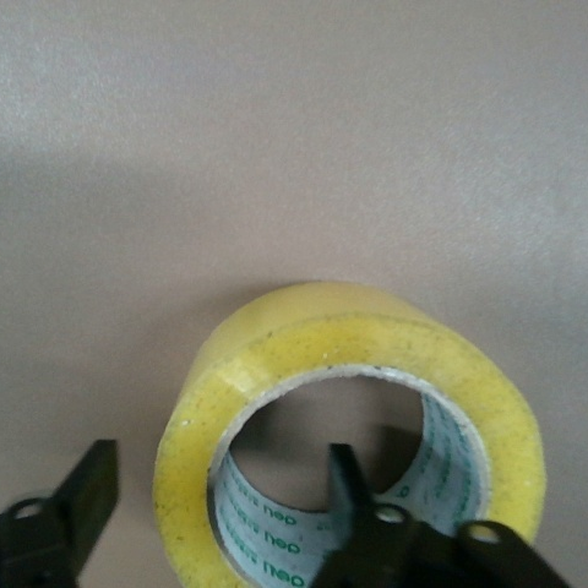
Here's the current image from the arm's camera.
For a straight-on approach to the tape, shift the end effector 0.071m right and 0.020m up.
